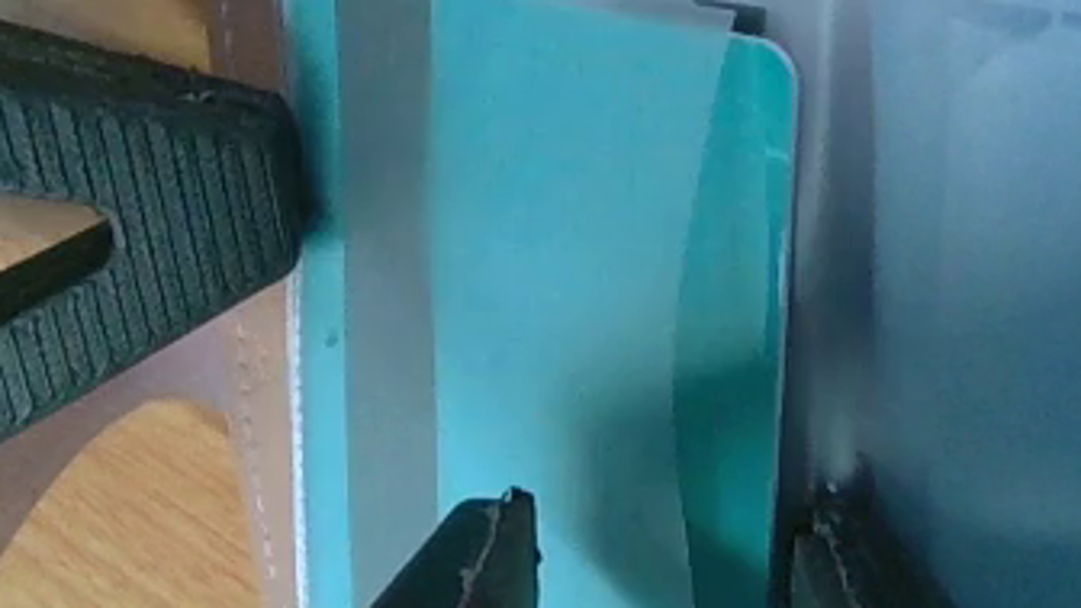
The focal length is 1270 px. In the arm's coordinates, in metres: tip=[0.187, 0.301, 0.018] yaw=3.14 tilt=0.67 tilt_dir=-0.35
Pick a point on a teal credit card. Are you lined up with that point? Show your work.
Teal credit card: at (545, 265)
Where the gripper would land if it went straight down: (683, 551)
Gap right in the image ≈ -0.014 m
Gap up in the image ≈ 0.020 m
Image right, in the arm's axes = (cos(yaw), sin(yaw)) = (cos(3.14), sin(3.14)) = (-1.000, 0.002)
Image up, in the arm's axes = (-sin(yaw), cos(yaw)) = (-0.002, -1.000)
Move = gap right * image right + gap up * image up = -0.014 * (-1.000, 0.002) + 0.020 * (-0.002, -1.000) = (0.014, -0.020) m
New position = tip + move = (0.187, 0.301) + (0.014, -0.020) = (0.201, 0.281) m
Length of the move = sqrt(0.014^2 + (-0.020)^2) = 0.024 m
Lined up (within 0.02 m)? 0.024 >= 0.02, so no
